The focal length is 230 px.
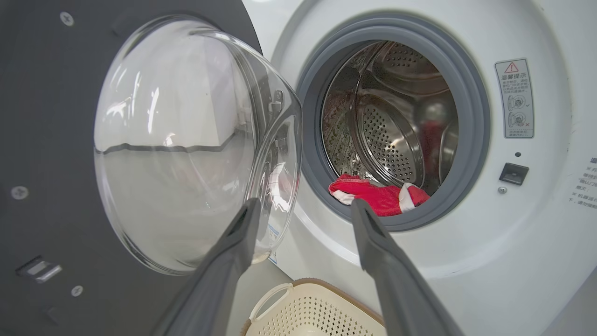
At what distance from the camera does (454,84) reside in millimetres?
254

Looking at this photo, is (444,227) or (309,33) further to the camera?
(309,33)

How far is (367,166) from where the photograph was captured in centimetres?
73.2

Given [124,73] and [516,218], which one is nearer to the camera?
[124,73]

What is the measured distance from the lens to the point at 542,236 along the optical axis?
0.718ft

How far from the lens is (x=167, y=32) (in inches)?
7.14

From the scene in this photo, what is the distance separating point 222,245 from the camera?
7.6 centimetres

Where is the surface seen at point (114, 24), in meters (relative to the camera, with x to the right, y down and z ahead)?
(-0.124, -0.097, 0.148)

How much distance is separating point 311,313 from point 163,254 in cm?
42.8

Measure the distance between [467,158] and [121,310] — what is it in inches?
14.76

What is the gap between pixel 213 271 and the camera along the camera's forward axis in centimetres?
6.5

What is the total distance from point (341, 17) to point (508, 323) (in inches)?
18.09

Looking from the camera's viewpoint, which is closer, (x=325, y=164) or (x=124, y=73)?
(x=124, y=73)

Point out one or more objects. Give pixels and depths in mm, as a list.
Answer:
- clothes [378,196]: 427 mm

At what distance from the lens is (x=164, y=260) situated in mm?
208

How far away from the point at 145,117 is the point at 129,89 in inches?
0.85

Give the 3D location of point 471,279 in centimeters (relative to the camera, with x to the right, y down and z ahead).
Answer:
(22.4, 14.6, 28.2)

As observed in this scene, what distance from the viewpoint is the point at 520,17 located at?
19.5 cm
